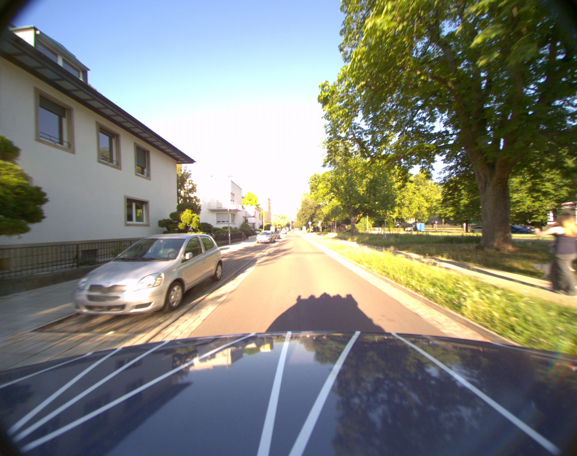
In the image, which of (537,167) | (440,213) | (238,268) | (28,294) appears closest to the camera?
(28,294)

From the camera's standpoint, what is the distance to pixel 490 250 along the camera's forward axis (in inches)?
334

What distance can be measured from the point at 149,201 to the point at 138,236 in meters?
2.54

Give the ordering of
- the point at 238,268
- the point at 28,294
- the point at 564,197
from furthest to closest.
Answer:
the point at 564,197, the point at 238,268, the point at 28,294

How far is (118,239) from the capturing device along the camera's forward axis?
37.0ft

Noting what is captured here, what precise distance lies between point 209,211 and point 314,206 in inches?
1116

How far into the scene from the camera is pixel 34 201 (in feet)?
18.2

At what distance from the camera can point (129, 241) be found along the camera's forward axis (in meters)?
11.9

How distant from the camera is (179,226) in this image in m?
14.0

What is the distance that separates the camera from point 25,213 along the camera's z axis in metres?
5.10

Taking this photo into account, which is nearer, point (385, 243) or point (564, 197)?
point (385, 243)

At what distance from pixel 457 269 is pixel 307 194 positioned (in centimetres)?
5735

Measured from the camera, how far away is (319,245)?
2065 centimetres

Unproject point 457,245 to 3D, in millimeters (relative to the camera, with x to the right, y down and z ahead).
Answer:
(10751, 973, 12964)

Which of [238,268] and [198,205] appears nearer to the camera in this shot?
[238,268]

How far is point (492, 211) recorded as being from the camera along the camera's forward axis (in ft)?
27.3

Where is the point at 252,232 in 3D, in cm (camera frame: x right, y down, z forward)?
(-721, 38, 3982)

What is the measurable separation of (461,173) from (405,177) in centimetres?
294

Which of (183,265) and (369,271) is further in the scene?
(369,271)

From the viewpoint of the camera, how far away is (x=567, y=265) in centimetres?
381

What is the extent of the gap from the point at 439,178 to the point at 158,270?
17.0m

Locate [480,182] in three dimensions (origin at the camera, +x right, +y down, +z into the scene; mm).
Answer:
(8287, -2084, 8819)

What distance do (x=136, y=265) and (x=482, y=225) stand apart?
40.7 feet
